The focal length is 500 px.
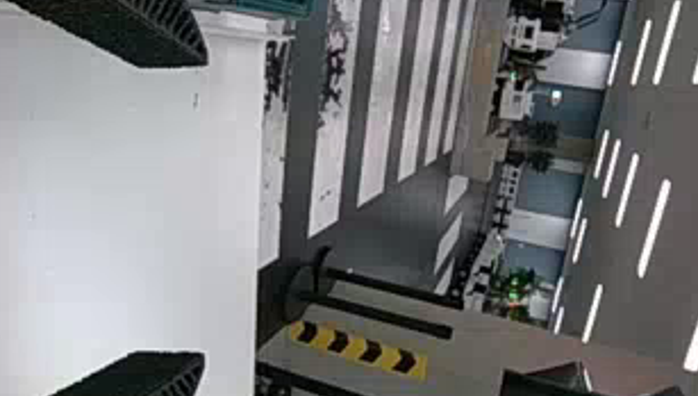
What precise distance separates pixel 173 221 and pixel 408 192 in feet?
13.76

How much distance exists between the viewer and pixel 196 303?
655 mm

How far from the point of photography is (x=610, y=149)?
34.318 ft

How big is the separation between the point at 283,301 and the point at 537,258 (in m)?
13.37

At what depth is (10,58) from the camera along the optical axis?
0.38 metres

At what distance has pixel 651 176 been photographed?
6518mm

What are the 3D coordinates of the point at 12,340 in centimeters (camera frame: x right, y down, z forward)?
(-27.8, 11.9, 42.9)

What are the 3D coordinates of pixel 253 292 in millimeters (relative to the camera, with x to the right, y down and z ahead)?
(-147, 148, 784)

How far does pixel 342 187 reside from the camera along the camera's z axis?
10.222ft

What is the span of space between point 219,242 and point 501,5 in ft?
23.14

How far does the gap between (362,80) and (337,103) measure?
0.36 metres

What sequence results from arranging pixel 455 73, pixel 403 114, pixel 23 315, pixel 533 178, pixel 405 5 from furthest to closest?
pixel 533 178 → pixel 455 73 → pixel 403 114 → pixel 405 5 → pixel 23 315

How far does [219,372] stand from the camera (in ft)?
2.42

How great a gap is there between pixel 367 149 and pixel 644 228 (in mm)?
4795

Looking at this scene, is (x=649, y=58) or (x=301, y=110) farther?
(x=649, y=58)

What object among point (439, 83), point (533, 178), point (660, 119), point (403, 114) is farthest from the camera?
point (533, 178)

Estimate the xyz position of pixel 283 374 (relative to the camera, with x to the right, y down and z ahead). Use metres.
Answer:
(-0.248, 0.674, 1.892)

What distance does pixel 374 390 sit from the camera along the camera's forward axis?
8.567 ft

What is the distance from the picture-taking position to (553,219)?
1412.9cm

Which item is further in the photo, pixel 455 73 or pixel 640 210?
pixel 640 210

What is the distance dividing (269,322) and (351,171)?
1111mm

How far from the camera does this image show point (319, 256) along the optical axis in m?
3.00

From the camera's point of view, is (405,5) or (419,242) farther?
(419,242)
